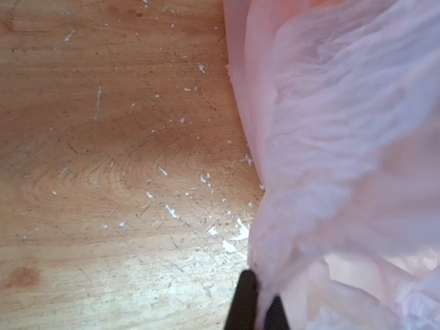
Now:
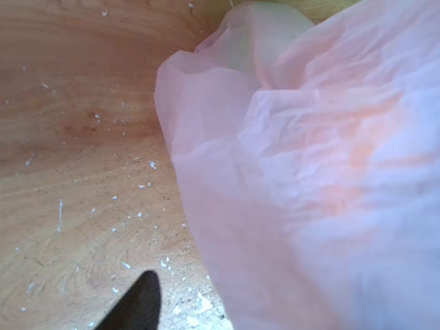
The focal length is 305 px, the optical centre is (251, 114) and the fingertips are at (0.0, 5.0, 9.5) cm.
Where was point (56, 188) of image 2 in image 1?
[95, 73]
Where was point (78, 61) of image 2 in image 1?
out of view
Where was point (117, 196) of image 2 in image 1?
[160, 95]
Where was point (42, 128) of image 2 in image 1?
[85, 3]
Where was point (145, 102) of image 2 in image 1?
out of view
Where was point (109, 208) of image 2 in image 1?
[150, 106]
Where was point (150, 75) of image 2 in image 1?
out of view
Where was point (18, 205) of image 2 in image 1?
[54, 83]
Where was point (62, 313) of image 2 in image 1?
[93, 206]
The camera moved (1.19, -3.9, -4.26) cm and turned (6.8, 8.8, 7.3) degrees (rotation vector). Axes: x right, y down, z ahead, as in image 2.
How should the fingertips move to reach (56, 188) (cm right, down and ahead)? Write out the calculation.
In image 1: (95, 73)
Lens distortion: small, but non-square pixels can throw off triangulation
Depth by eye: about 22.4 cm
Right of the camera: about -14.4 cm
Down from the camera: about 5.2 cm
Offset = (right, down, depth) - fingertips = (-14.4, 5.2, 22.4) - (0.0, 5.0, 9.5) = (-14.4, 0.2, 12.9) cm
Between the fingers? no
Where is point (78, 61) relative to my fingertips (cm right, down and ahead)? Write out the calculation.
In image 1: out of view, so can't triangulate
Depth by eye: about 24.8 cm
Right of the camera: about -14.2 cm
Down from the camera: about -4.0 cm
Offset = (right, down, depth) - fingertips = (-14.2, -4.0, 24.8) - (0.0, 5.0, 9.5) = (-14.2, -9.0, 15.3) cm
Between the fingers? no
